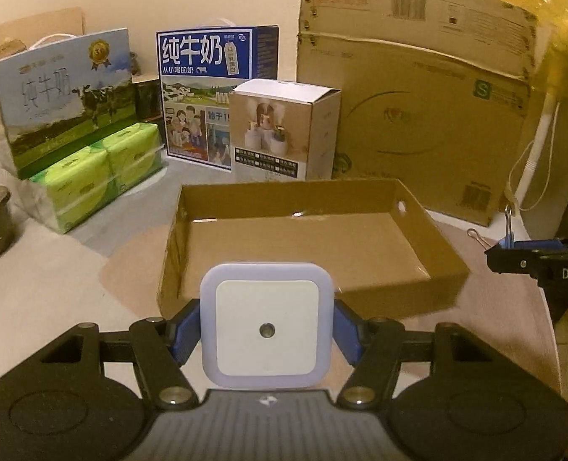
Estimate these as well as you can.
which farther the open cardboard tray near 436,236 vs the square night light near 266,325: The open cardboard tray
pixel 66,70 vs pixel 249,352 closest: Pixel 249,352
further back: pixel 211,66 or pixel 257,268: Pixel 211,66
